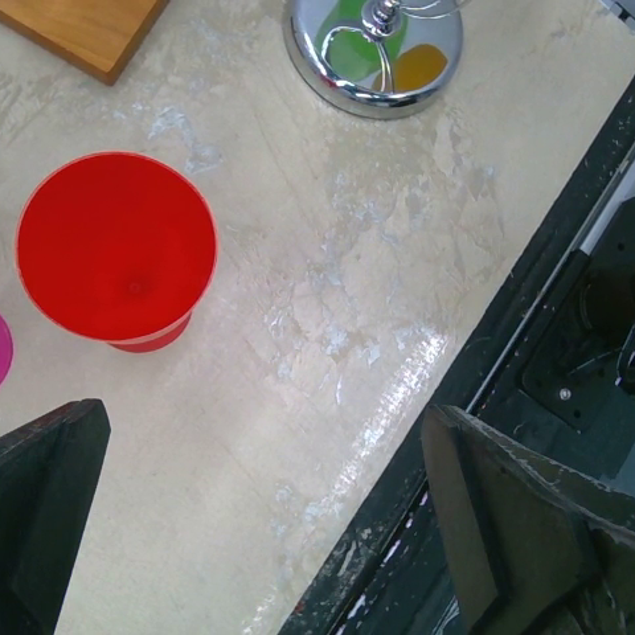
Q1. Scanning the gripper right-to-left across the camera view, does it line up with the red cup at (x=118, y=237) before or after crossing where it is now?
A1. after

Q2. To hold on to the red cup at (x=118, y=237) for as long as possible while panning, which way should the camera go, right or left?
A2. left

